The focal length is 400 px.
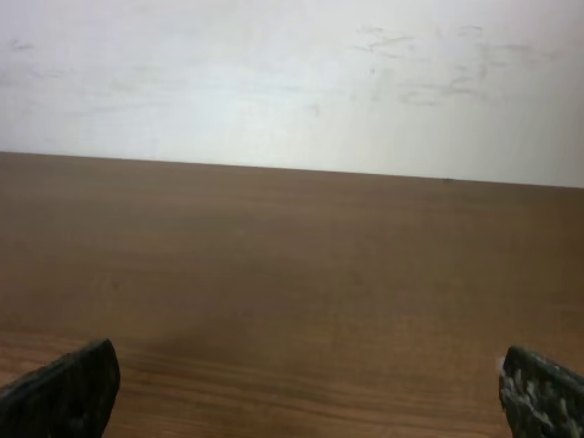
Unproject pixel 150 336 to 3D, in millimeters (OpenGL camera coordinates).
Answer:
(-117, -98, -334)

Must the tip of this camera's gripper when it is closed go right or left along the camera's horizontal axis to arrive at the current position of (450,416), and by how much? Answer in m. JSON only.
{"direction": "right", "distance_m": 0.103}

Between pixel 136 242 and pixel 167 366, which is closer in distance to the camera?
pixel 167 366

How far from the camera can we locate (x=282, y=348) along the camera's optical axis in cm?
31.8

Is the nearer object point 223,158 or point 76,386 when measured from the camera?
point 76,386

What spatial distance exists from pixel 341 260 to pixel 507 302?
0.17 m

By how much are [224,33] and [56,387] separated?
56.7cm

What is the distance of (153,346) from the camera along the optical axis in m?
0.32

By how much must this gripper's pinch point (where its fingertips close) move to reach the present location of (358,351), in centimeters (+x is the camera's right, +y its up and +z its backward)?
(4.8, -7.1, -21.9)

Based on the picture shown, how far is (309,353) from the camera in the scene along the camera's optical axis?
0.31 meters

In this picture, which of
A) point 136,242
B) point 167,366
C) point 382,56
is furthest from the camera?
point 382,56

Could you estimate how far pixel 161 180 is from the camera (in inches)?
23.79

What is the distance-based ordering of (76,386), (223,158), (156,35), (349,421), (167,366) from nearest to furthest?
1. (76,386)
2. (349,421)
3. (167,366)
4. (156,35)
5. (223,158)

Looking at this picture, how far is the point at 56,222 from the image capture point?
501mm

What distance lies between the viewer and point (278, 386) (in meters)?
0.29

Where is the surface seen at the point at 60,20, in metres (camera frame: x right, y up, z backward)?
(-0.338, 0.291, -0.591)

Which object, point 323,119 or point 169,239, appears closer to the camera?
point 169,239

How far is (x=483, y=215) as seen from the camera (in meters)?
0.50

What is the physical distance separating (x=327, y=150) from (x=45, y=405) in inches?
22.41

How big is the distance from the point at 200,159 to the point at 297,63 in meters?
0.23

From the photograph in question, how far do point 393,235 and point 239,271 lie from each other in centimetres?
18.6

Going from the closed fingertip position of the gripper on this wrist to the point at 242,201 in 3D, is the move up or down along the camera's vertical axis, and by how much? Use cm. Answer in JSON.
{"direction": "up", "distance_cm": 5.9}

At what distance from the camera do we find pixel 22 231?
0.48 metres

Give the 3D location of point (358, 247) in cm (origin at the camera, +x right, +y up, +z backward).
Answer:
(7.5, -3.2, -44.3)

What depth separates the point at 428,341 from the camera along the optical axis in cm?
32.0

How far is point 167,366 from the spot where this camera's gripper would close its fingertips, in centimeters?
24.6

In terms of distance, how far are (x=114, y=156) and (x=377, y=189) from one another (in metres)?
0.45
